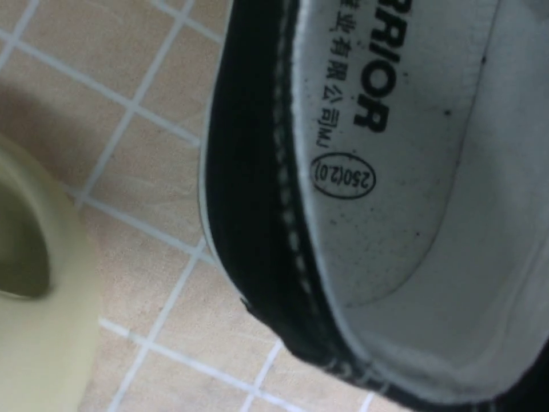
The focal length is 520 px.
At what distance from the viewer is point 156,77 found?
0.22 m

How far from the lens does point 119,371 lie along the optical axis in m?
0.21

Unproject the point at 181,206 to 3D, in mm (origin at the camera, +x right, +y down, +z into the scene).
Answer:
(-39, 0, 218)

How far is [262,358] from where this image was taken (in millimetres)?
223

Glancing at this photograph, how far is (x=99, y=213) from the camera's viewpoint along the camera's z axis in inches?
8.36

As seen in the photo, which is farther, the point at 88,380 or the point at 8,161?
the point at 88,380

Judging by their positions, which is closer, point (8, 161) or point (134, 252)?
point (8, 161)

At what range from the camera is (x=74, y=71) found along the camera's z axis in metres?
0.21

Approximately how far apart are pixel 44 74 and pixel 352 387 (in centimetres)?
18.3

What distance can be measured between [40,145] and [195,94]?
64 mm

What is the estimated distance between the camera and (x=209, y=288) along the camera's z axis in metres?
0.22

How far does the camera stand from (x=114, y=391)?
0.21 m

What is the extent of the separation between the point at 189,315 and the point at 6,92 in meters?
0.11

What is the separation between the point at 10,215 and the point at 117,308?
0.06 m

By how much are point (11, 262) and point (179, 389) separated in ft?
0.28

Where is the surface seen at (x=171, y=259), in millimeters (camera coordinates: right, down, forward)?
(-43, 22, 217)

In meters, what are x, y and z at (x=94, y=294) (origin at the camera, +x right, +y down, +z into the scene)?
(-0.067, 0.033, 0.198)

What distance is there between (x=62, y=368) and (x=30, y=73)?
0.370ft

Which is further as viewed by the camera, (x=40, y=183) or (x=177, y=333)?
(x=177, y=333)

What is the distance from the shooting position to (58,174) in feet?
0.69

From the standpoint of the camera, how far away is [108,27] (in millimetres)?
213
